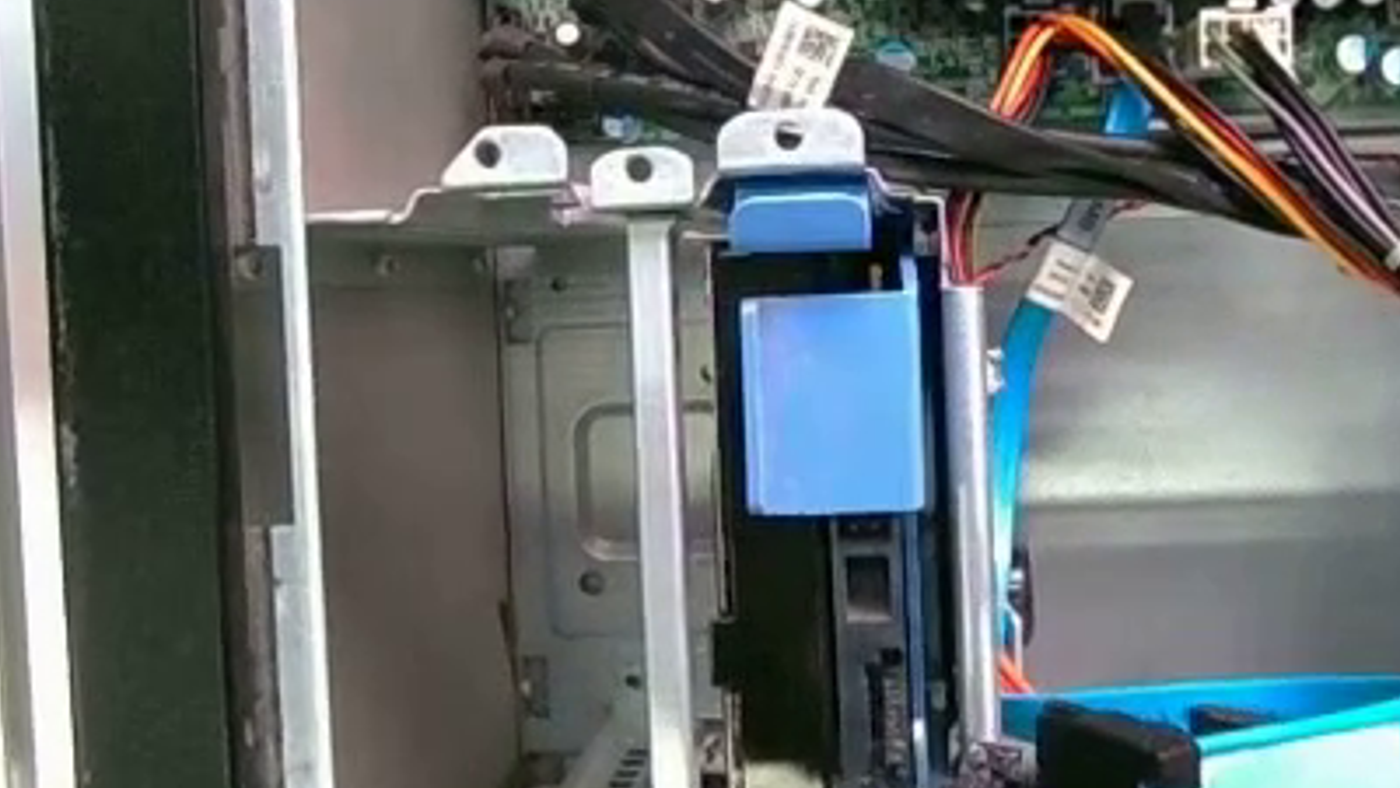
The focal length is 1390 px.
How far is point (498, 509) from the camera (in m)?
0.313
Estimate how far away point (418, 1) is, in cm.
25.9
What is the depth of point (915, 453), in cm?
16.5
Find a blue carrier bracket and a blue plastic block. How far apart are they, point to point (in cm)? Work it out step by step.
Blue carrier bracket: at (1163, 772), depth: about 11.5 cm
Blue plastic block: at (827, 365), depth: about 16.4 cm
Gap in the image plane: about 4.2 cm
Depth gap = 16.4 - 11.5 = 4.9 cm
Total distance = sqrt(gap in the image plane^2 + depth gap^2) = sqrt(4.2^2 + 4.9^2) = 6.5 cm
